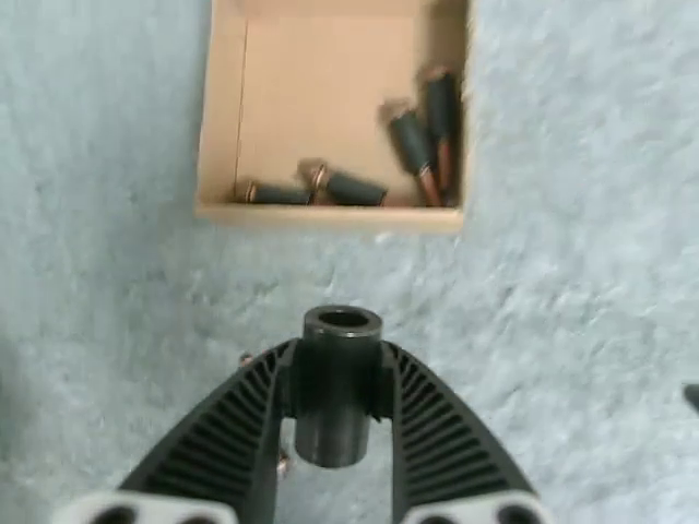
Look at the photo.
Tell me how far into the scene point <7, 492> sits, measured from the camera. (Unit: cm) 34.2
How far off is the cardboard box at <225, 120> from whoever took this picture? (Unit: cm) 31.0
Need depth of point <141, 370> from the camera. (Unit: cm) 33.5
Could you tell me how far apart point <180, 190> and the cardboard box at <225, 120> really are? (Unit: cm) 6.7
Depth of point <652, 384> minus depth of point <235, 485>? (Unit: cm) 19.7
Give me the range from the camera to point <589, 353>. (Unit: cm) 28.5
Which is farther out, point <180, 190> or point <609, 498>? point <180, 190>
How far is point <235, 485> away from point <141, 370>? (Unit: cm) 28.8
